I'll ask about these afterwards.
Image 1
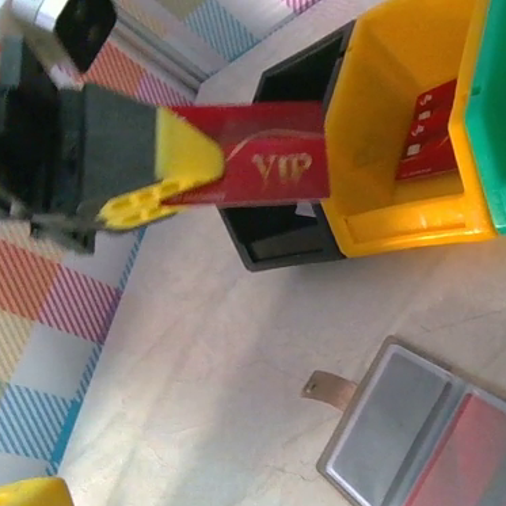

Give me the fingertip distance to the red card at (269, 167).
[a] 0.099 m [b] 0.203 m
b
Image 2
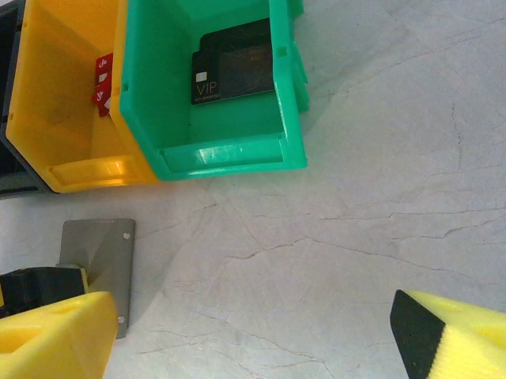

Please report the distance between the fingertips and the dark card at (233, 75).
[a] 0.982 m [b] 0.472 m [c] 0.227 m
c
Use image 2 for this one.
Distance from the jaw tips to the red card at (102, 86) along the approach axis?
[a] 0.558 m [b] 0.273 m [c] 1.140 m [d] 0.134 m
b
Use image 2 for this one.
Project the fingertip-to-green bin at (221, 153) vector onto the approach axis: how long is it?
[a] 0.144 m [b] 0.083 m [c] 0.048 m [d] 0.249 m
a
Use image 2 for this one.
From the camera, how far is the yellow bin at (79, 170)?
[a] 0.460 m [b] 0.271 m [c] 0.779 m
b
